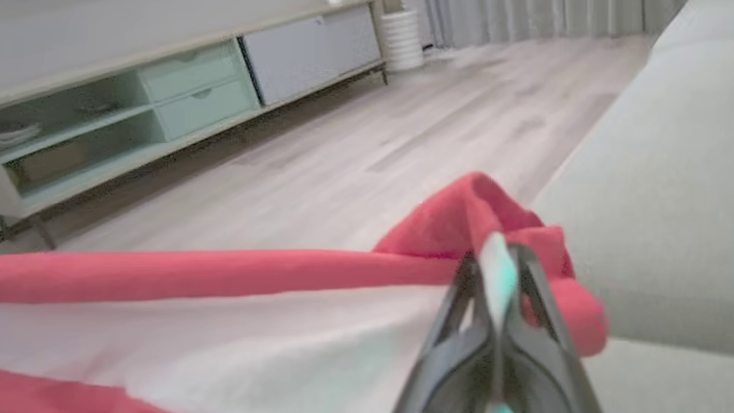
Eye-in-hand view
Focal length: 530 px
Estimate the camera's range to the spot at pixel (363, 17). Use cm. Somewhere near 300.7 cm.
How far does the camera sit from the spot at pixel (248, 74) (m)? 2.492 m from the camera.
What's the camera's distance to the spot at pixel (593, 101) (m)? That's 2.084 m.
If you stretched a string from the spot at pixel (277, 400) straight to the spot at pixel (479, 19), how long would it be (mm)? Close to 3999 mm.
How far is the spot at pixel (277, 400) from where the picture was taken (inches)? That's 4.8 in.
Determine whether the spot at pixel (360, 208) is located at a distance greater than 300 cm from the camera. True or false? false
